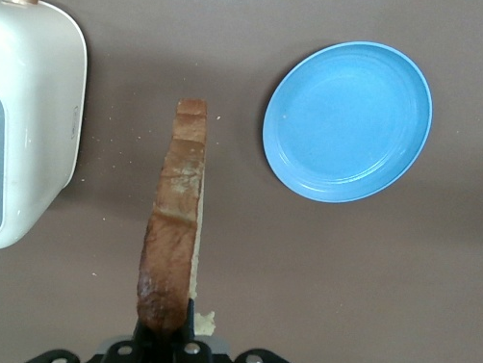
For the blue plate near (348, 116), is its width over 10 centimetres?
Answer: yes
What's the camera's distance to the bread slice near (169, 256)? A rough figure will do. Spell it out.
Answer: twelve centimetres
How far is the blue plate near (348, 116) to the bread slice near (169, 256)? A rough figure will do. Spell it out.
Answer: forty centimetres
